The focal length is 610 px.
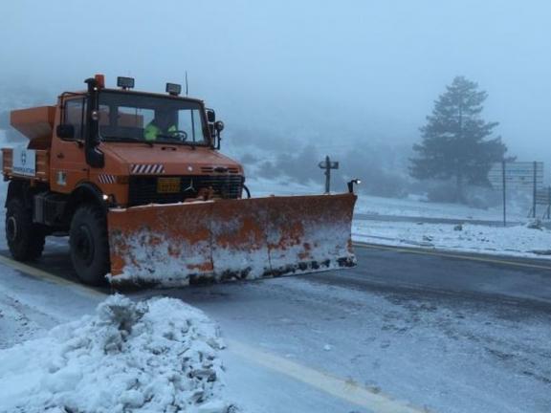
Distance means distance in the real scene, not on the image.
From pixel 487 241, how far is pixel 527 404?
1097 cm

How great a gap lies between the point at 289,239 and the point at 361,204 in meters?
29.3

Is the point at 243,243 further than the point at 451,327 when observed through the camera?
Yes

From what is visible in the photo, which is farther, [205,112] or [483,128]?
[483,128]

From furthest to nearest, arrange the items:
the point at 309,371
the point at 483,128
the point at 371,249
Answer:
the point at 483,128 → the point at 371,249 → the point at 309,371

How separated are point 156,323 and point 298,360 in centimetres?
118

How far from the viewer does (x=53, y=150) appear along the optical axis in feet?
27.4

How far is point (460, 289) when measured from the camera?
787 cm

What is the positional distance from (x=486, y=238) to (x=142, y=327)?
38.8 ft

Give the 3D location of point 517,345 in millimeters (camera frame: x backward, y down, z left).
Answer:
(-5188, 1211, -2101)

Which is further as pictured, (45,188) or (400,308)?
(45,188)

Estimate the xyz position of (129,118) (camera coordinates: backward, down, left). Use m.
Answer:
(-7.78, -1.12, 1.84)

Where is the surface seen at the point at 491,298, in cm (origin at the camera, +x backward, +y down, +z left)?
(-726, 112, -262)

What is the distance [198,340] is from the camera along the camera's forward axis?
478 centimetres

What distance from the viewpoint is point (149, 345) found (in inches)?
173

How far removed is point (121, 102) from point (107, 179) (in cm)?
122

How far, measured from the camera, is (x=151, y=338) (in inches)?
178

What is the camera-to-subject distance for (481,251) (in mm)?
12892

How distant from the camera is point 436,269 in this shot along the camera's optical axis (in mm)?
9751

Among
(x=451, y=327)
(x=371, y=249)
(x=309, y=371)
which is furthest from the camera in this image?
(x=371, y=249)

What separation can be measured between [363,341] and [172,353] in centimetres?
175

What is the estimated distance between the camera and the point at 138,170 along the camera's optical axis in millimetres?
6896

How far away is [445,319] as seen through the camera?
6.03 m
